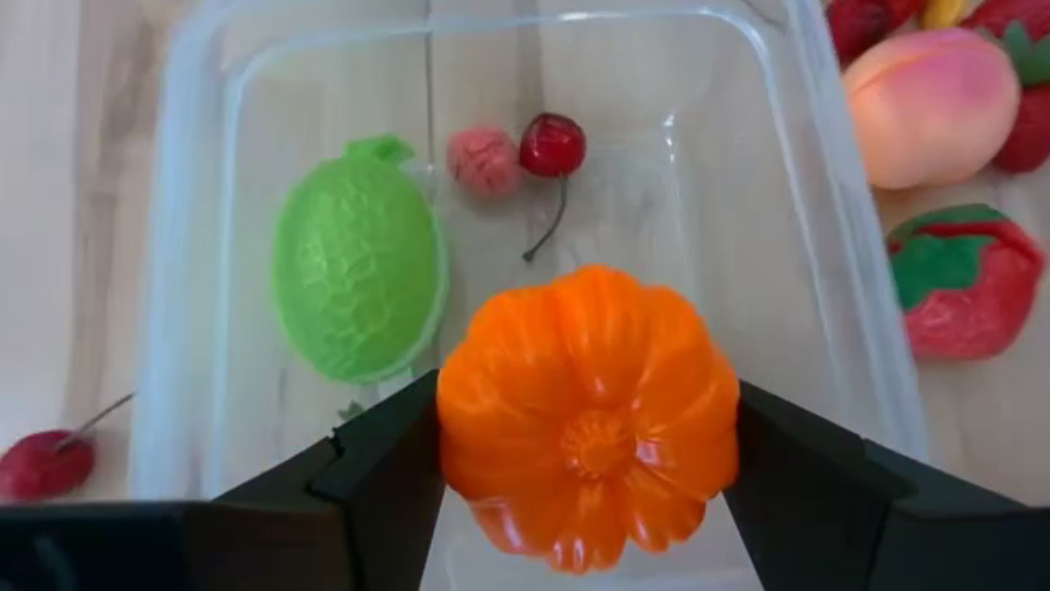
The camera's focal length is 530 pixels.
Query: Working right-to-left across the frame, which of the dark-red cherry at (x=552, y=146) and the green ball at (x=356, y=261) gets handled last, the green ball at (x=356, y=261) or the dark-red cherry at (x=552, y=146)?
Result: the green ball
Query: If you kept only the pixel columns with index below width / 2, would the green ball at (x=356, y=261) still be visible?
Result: yes
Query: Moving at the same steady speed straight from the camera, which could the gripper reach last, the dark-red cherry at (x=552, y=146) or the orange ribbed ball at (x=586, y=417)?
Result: the dark-red cherry
